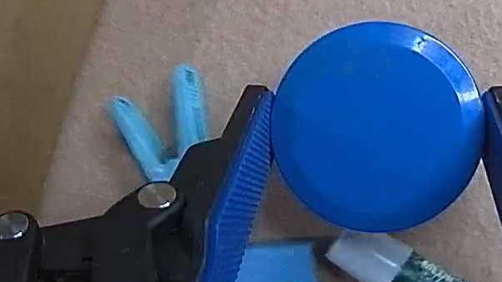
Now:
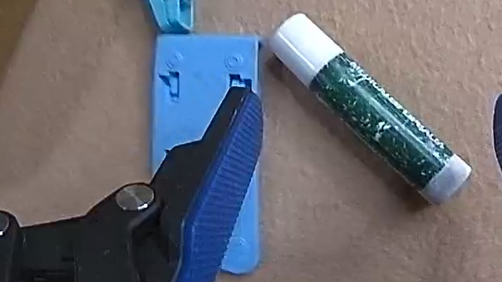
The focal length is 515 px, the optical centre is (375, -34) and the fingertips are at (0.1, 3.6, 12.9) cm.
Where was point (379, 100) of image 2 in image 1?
out of view
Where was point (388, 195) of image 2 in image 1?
out of view
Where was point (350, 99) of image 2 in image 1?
out of view
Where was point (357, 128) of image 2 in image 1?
out of view
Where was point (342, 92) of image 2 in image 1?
out of view
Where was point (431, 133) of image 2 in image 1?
out of view
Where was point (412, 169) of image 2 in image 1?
out of view
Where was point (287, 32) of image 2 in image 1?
[344, 246]
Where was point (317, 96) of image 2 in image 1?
out of view
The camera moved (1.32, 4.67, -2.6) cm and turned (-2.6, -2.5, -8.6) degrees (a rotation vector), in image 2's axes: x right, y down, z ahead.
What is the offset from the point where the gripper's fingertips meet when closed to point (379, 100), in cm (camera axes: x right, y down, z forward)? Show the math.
Same point in image 1: out of view, so can't triangulate
Depth by eye ≈ 14.3 cm
Right of the camera = (x - centre x) · depth / focal length = (379 - 375) · 14.3 / 515 = 0.1 cm
Down from the camera = (y - centre y) · depth / focal length = (100 - (-34)) · 14.3 / 515 = 3.7 cm
From the fingertips = (right, down, depth) - fingertips = (0.1, 3.7, 14.3) - (0.1, 3.6, 12.9) = (0.0, 0.1, 1.4) cm
If I closed now, would that point be between the fingertips? maybe
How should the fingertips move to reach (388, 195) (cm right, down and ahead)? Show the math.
Same point in image 1: out of view, so can't triangulate
Depth by eye ≈ 14.5 cm
Right of the camera ≈ 0.4 cm
Down from the camera ≈ 6.9 cm
From the fingertips = (right, down, depth) - fingertips = (0.4, 6.9, 14.5) - (0.1, 3.6, 12.9) = (0.3, 3.3, 1.6) cm
If I closed now, would that point be between the fingertips? no
